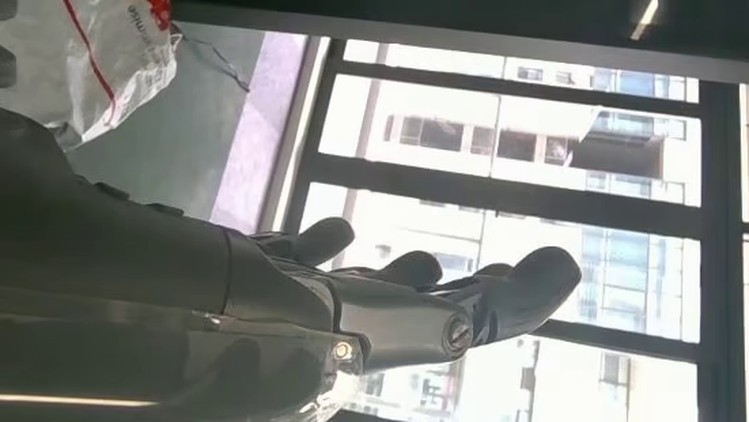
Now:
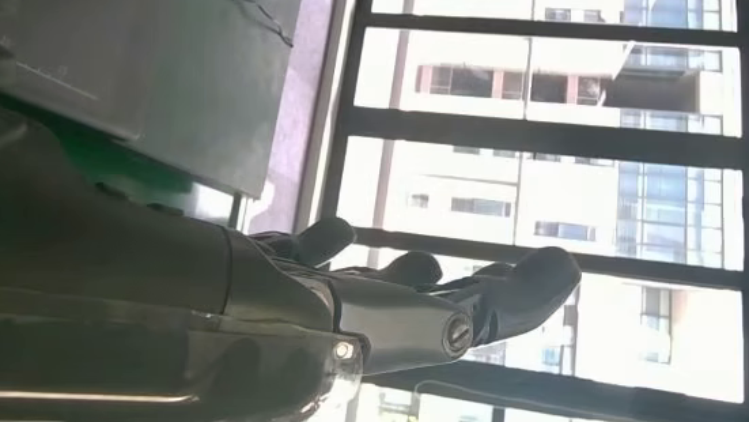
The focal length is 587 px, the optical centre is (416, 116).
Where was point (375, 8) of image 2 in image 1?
[348, 56]
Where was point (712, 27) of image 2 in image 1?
[677, 97]
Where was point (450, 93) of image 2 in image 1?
[419, 144]
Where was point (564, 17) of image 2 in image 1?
[536, 77]
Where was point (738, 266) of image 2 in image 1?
[695, 337]
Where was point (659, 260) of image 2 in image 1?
[617, 328]
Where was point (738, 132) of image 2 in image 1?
[698, 202]
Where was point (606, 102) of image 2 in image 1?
[573, 163]
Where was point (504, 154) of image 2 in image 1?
[469, 210]
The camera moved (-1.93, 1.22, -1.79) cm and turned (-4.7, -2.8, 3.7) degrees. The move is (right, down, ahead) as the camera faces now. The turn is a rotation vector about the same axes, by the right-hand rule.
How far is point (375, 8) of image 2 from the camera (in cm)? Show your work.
In image 1: (348, 56)
Lens distortion: small
Without the rotation = (348, 56) rotated by (4.7, 2.8, -3.7) degrees = (371, 11)
Shift in x = 371 − 375 = -4 px, too small to triangulate
Depth ≈ 319.3 cm
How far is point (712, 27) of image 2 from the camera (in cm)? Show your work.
In image 1: (677, 97)
Lens distortion: small
Without the rotation = (677, 97) rotated by (4.7, 2.8, -3.7) degrees = (711, 29)
Shift in y = 29 − 27 = 2 px, too small to triangulate
Depth ≈ 272.9 cm
